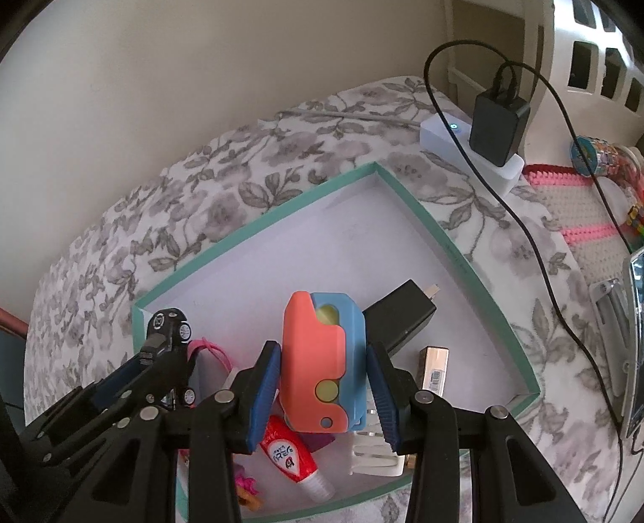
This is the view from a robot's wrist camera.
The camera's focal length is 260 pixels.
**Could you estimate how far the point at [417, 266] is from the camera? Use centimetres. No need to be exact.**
The depth is 20 cm.

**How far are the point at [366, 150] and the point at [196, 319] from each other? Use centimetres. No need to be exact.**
Around 25 cm, point to point.

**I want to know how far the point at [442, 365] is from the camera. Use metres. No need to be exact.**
It's about 0.14 m away.

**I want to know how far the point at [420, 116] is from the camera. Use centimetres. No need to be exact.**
Depth: 29 cm.

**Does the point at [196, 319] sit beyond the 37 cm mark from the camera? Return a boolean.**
false

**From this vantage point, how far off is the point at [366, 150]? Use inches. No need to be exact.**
I'd say 11 in.

